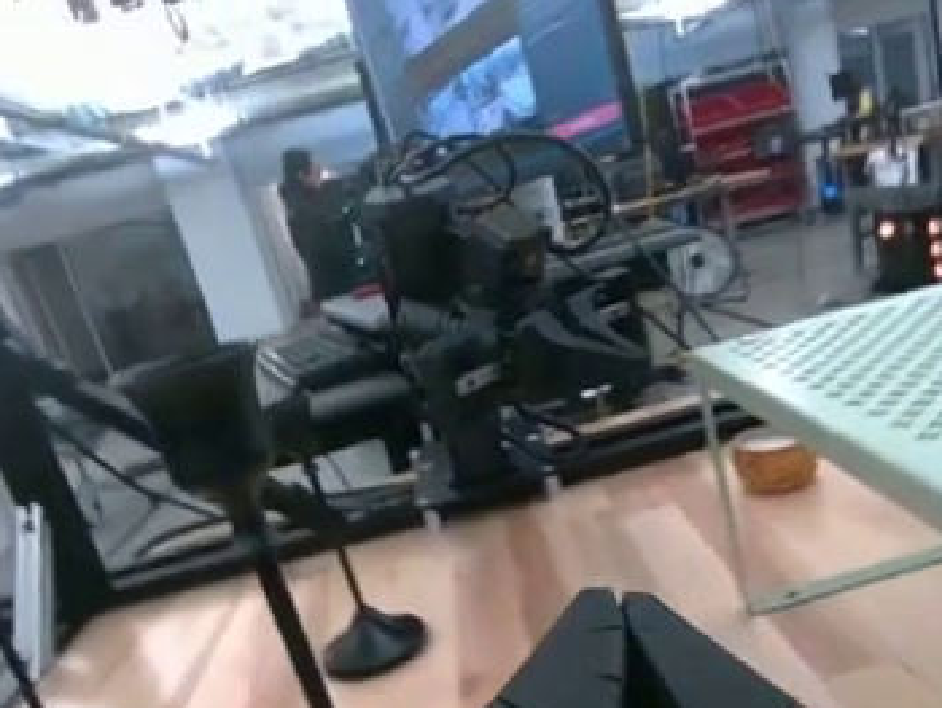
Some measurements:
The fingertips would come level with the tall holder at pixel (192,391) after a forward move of 80 mm.
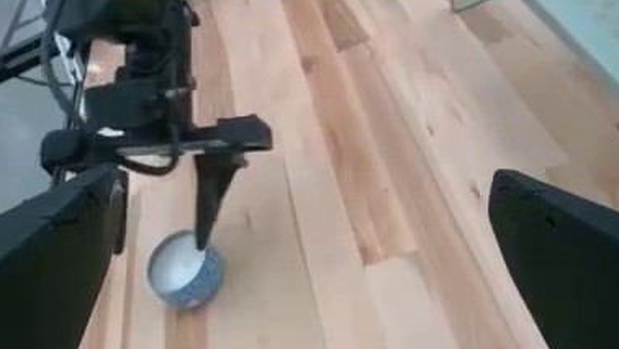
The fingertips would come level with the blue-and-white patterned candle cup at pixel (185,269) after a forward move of 267 mm.
